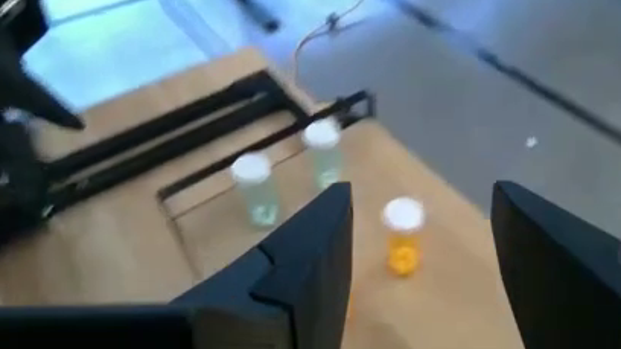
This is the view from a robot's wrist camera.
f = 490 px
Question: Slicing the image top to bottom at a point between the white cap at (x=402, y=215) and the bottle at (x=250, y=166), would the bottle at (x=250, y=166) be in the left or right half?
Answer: left

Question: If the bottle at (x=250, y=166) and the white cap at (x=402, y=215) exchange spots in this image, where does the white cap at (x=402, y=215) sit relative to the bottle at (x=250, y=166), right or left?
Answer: left

